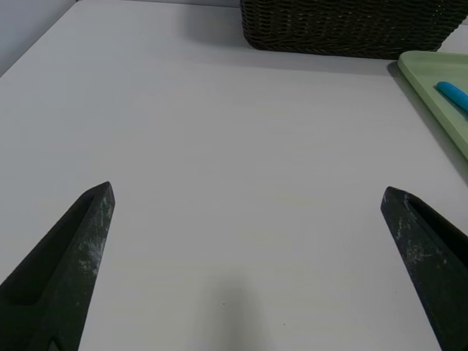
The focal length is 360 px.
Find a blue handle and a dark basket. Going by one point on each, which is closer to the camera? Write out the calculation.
Blue handle: pixel (453, 93), depth ≈ 36.5 cm
Dark basket: pixel (366, 29), depth ≈ 40.9 cm
Compare the depths: 36.5 < 40.9
Answer: blue handle
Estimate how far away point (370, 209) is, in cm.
25.2
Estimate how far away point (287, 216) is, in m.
0.244
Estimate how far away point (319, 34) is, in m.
0.417
